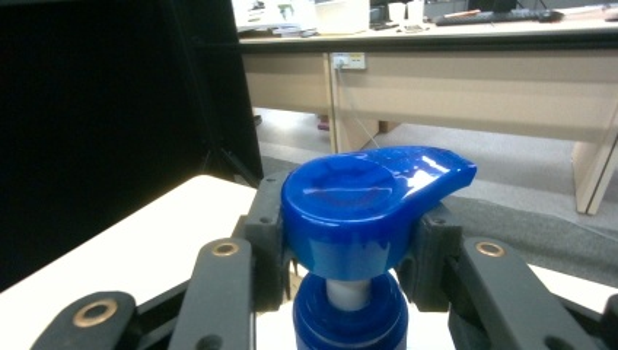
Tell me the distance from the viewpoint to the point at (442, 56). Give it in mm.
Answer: Somewhere near 1273 mm.
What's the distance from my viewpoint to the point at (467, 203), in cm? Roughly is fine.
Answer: The depth is 146 cm.
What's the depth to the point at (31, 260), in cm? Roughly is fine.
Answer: It's 110 cm away.
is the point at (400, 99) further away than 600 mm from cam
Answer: yep
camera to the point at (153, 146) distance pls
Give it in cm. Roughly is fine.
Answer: Depth: 136 cm.
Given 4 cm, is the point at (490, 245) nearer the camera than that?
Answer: nope
